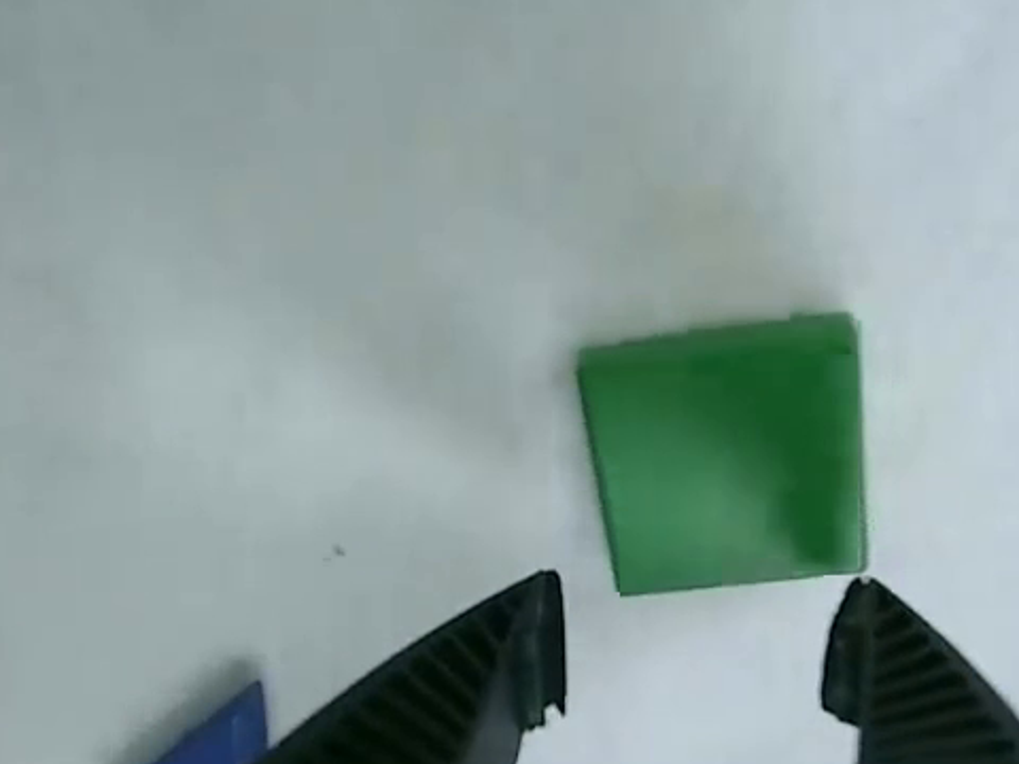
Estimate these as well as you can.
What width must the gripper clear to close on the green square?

About 38mm across.

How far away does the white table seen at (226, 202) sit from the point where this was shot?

Somewhere near 129mm.

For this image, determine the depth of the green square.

Somewhere near 137mm.

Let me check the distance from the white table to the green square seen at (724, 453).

About 76mm.

